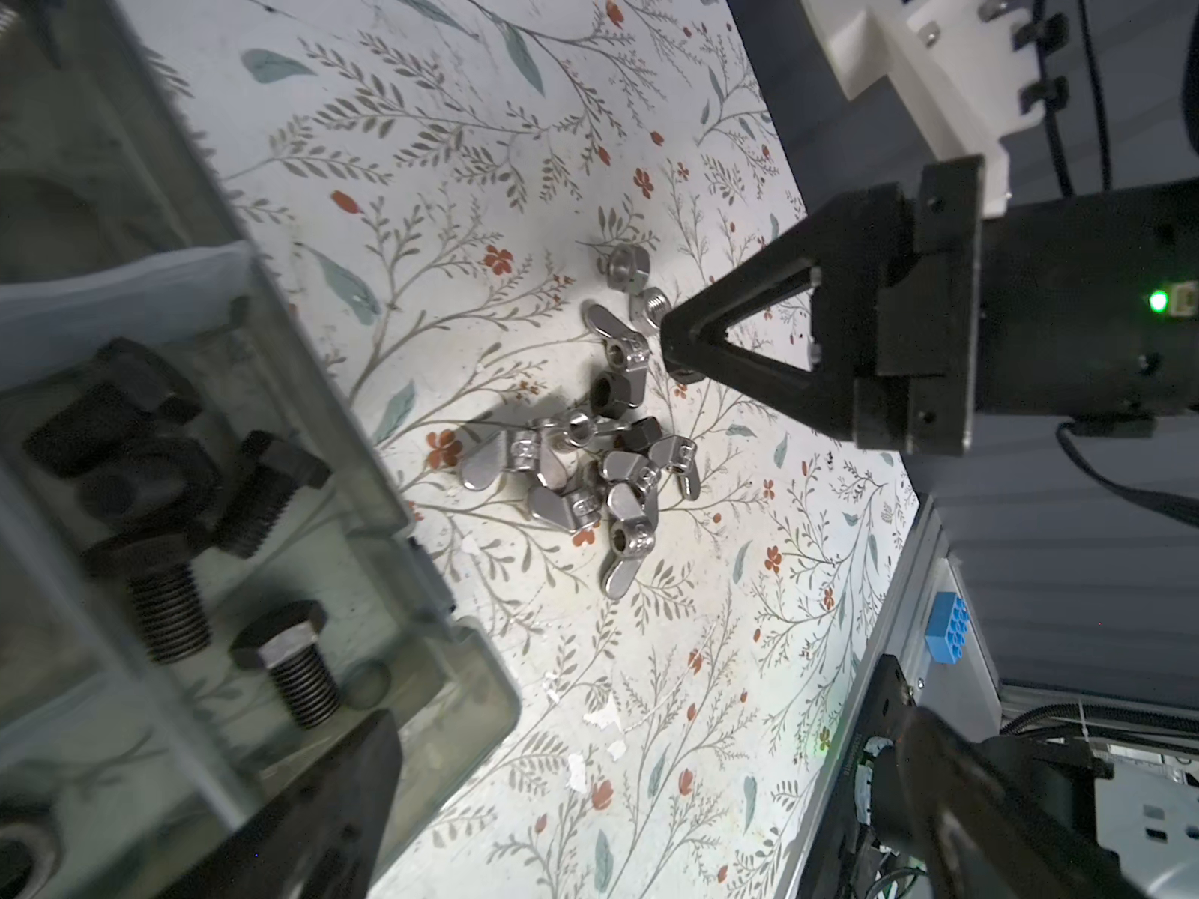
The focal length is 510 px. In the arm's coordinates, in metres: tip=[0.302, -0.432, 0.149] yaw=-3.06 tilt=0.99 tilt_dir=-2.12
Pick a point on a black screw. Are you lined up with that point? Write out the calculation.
Black screw: at (147, 557)
Where the gripper would land if lowered vertically: (408, 675)
Offset right in the image ≈ -0.076 m
Offset up in the image ≈ 0.035 m
Image right, in the arm's axes = (cos(yaw), sin(yaw)) = (cos(-3.06), sin(-3.06)) = (-0.997, -0.082)
Image up, in the arm's axes = (-sin(yaw), cos(yaw)) = (0.082, -0.997)
Move = offset right × image right + offset up × image up = -0.076 × (-0.997, -0.082) + 0.035 × (0.082, -0.997) = (0.079, -0.029) m
Goal = tip + move = (0.302, -0.432) + (0.079, -0.029) = (0.381, -0.461) m
Length of the move = √(0.079² + (-0.029)²) = 0.084 m
Lined up (within 0.02 m)? 0.084 ≥ 0.02, so no
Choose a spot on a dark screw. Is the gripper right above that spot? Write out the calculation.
Dark screw: at (286, 470)
Where the gripper would land if lowered vertically: (408, 675)
Offset right in the image ≈ -0.050 m
Offset up in the image ≈ 0.060 m
Image right, in the arm's axes = (cos(yaw), sin(yaw)) = (cos(-3.06), sin(-3.06)) = (-0.997, -0.082)
Image up, in the arm's axes = (-sin(yaw), cos(yaw)) = (0.082, -0.997)
Move = offset right × image right + offset up × image up = -0.050 × (-0.997, -0.082) + 0.060 × (0.082, -0.997) = (0.055, -0.056) m
Goal = tip + move = (0.302, -0.432) + (0.055, -0.056) = (0.357, -0.488) m
Length of the move = √(0.055² + (-0.056)²) = 0.078 m
Lined up (within 0.02 m)? 0.078 ≥ 0.02, so no
